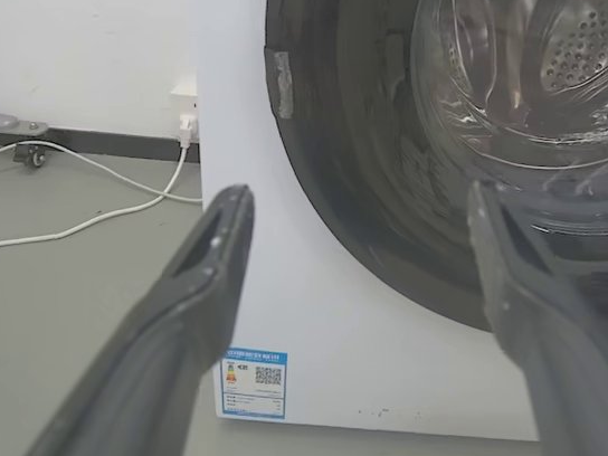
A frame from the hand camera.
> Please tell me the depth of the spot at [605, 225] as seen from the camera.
About 17.4 in from the camera.
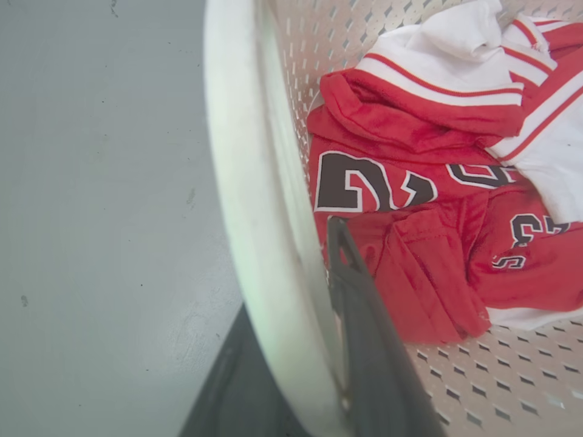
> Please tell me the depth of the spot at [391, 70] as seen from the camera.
About 7.6 in from the camera.
